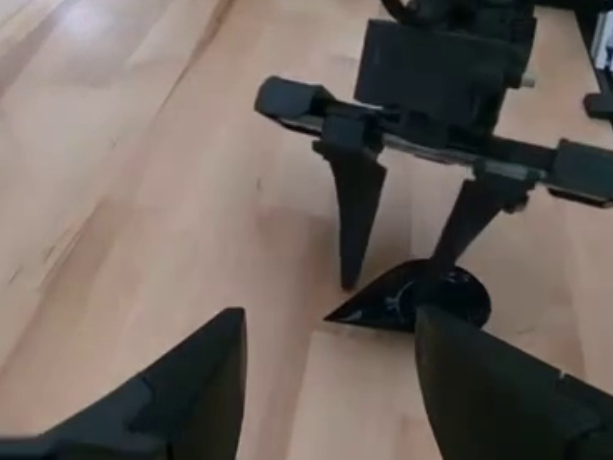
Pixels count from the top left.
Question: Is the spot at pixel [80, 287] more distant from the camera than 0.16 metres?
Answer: yes

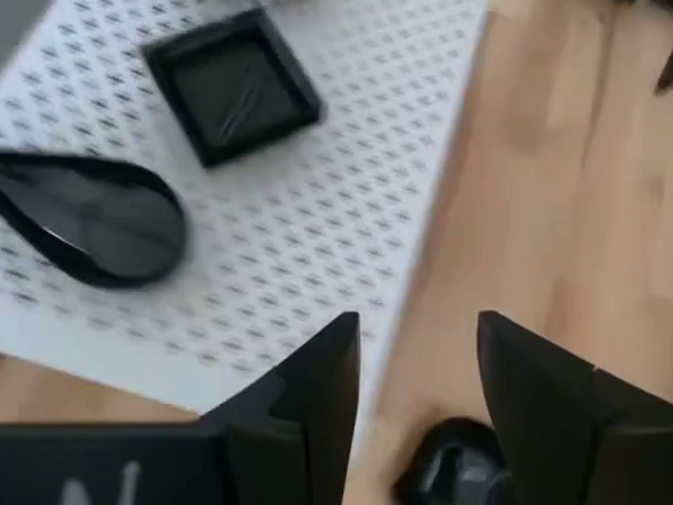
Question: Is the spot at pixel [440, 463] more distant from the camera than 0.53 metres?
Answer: no

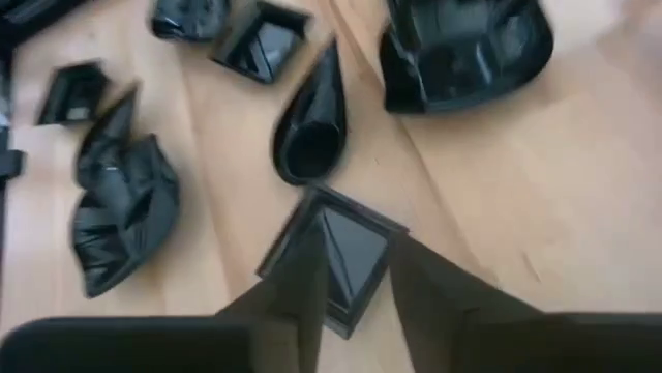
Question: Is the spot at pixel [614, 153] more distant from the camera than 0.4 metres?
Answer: no

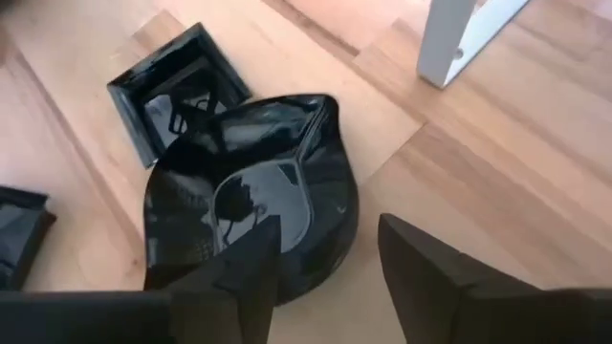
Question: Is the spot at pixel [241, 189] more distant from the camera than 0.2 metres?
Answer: no

